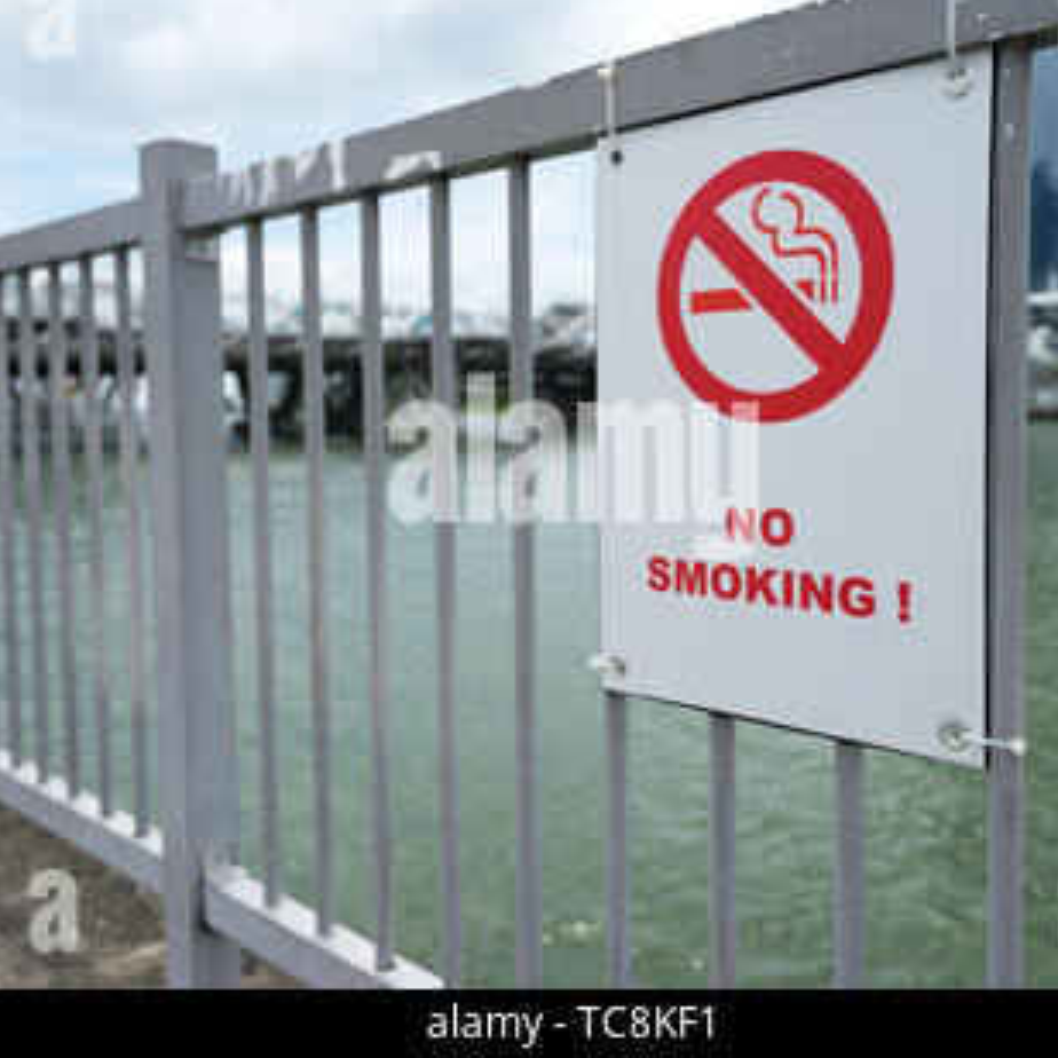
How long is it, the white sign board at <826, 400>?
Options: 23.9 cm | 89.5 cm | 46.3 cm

46.3 cm

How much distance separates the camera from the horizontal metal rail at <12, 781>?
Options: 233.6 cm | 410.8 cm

233.6 cm

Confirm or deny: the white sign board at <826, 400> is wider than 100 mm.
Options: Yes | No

Yes

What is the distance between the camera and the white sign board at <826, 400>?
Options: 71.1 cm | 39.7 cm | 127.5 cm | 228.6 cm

127.5 cm

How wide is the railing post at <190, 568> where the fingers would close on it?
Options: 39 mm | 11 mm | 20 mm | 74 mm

74 mm

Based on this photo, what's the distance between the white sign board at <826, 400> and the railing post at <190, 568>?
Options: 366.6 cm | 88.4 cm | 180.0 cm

88.4 cm

